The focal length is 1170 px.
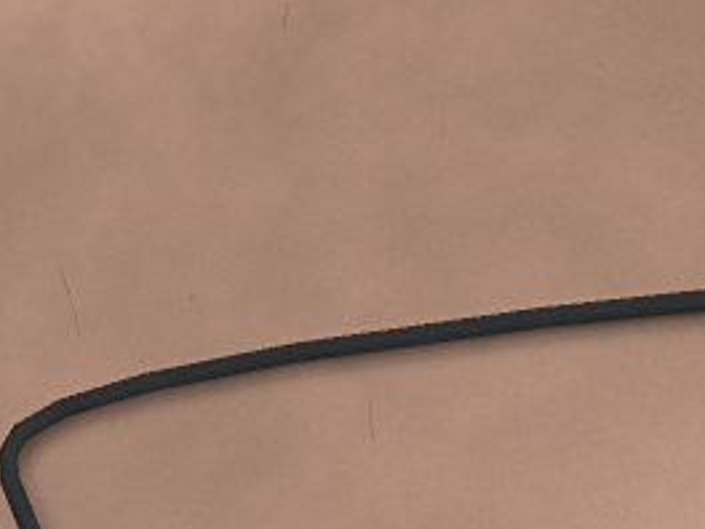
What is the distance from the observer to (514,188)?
247 millimetres

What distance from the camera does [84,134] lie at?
0.279m

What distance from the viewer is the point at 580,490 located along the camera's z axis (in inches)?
8.15

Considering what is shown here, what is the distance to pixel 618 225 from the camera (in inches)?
9.33

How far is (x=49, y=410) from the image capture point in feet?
0.761

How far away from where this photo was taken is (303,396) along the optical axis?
0.747 ft

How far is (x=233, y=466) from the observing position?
222mm
